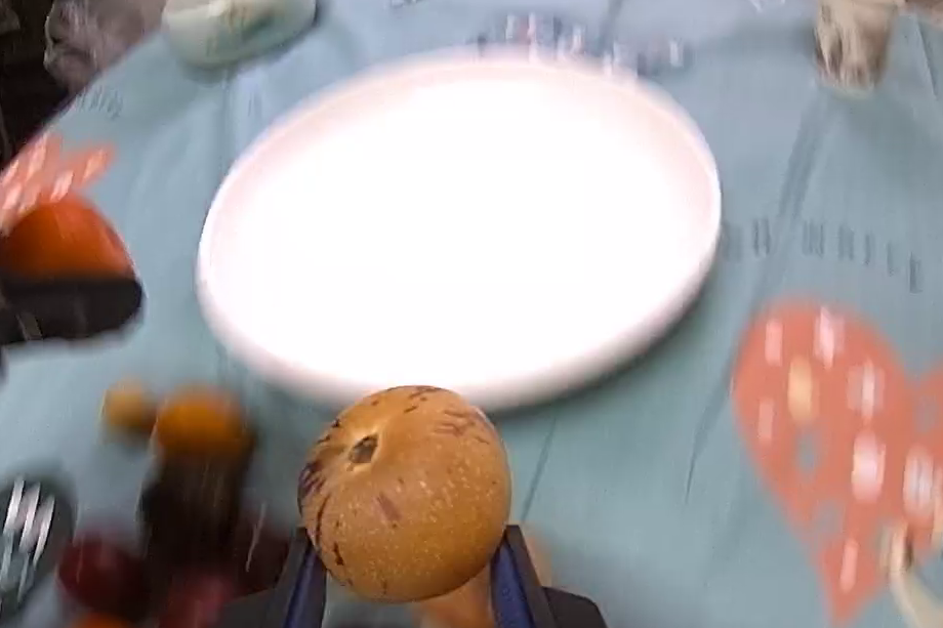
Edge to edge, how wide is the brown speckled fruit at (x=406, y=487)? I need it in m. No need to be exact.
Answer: about 0.04 metres
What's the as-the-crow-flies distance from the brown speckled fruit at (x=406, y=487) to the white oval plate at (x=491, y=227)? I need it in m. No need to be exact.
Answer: about 0.22 metres
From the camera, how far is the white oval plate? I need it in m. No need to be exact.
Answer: about 0.30 metres
